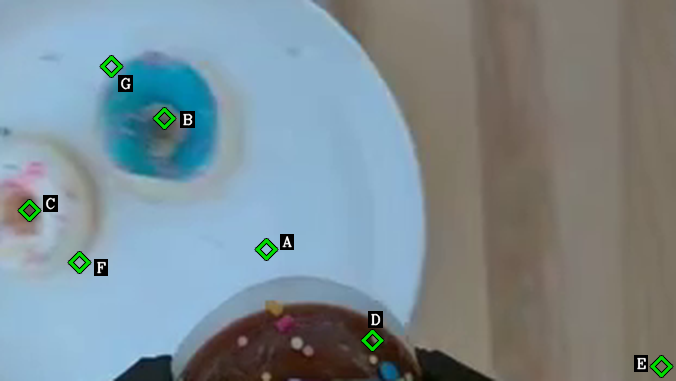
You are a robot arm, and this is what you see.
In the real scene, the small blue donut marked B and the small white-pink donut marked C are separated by 62 millimeters, point to point.
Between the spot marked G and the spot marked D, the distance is 197 millimeters.
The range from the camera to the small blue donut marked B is 239 millimeters.
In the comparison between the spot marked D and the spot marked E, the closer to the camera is the spot marked D.
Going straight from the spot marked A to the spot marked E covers 150 millimeters.
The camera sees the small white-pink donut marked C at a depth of 245 millimeters.
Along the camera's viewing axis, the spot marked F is 260 millimeters out.
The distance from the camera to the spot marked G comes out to 254 millimeters.
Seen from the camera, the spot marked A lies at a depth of 262 millimeters.
